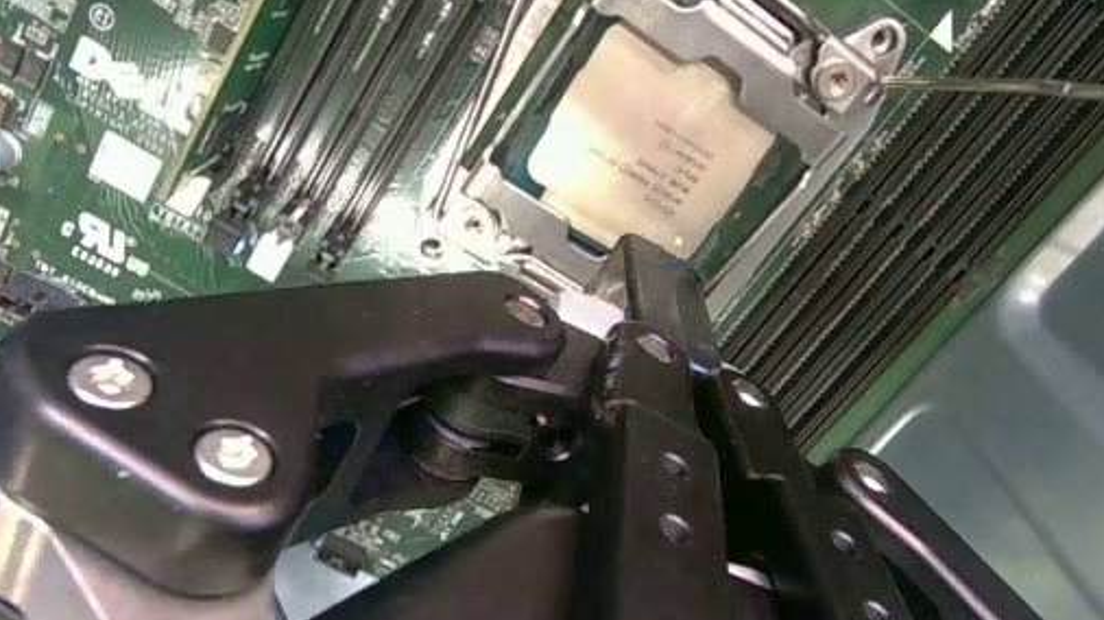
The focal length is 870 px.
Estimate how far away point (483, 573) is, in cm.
7.6
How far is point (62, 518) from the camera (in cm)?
6.6
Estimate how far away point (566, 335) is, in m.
0.124
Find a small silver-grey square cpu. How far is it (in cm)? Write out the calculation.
Location: (644, 145)
Edge pixels: (590, 237), (705, 64)
Apparent span = sqrt((705 - 590)**2 + (237 - 64)**2) = 208 px
Physical span ~ 4.5 cm
Distance from the camera = focal length * physical span / apparent span = 870 * 4.5 / 208 = 18.8 cm
